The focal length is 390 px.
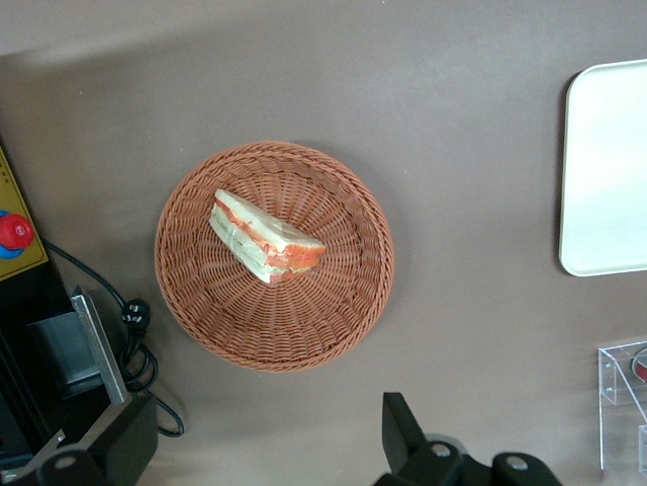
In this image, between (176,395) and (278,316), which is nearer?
(278,316)

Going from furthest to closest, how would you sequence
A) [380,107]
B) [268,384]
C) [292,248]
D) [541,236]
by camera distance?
[268,384], [541,236], [380,107], [292,248]

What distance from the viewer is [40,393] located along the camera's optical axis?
44.0cm

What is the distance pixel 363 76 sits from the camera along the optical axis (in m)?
0.475

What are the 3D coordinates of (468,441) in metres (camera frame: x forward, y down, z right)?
(0.590, 0.293, 0.215)

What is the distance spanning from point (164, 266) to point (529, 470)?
18.06 inches

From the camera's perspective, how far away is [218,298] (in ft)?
1.730

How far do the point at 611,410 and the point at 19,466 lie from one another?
75.6cm

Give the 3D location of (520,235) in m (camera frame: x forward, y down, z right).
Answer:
(0.518, -0.017, 0.257)

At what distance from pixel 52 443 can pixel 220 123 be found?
1.334ft

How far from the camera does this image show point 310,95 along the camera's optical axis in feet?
1.577

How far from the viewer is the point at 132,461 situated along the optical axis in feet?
0.399

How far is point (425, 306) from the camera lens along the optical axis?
54.2 cm

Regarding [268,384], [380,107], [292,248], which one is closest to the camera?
[292,248]

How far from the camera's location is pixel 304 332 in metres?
0.529

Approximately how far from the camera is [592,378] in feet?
1.856

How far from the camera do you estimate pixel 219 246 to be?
0.512 meters

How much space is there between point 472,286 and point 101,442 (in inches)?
19.70

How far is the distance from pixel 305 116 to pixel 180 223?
0.666 ft

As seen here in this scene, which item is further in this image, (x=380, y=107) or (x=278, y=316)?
(x=278, y=316)

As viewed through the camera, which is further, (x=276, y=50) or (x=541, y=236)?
(x=541, y=236)

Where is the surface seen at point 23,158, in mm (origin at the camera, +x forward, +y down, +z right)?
(497, -114, -386)

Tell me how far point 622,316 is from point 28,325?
0.765m
